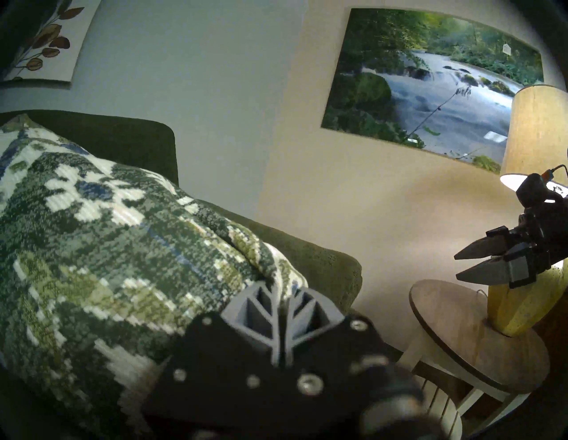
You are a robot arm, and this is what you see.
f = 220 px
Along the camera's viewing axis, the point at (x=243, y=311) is 0.093 m out.
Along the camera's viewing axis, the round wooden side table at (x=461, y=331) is 0.513 m out.
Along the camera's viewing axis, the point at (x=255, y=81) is 1.164 m out.
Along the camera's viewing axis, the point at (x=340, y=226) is 1.351 m out.
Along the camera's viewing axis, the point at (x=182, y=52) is 0.793 m out.
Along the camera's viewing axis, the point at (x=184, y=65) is 0.827 m out.
